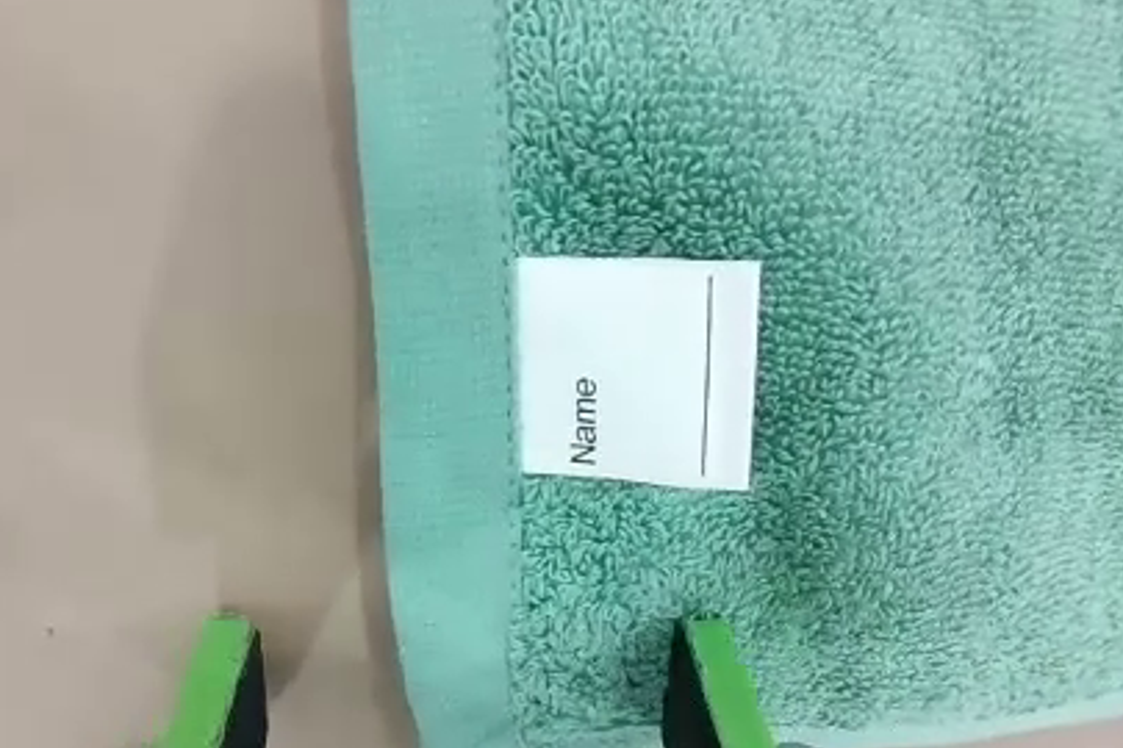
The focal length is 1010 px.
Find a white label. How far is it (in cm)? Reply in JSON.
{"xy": [636, 350], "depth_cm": 13.2}
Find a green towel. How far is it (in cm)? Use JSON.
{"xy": [927, 26], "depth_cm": 11.5}
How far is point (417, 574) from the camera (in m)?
0.14
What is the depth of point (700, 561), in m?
0.14
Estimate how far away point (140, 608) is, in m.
0.15
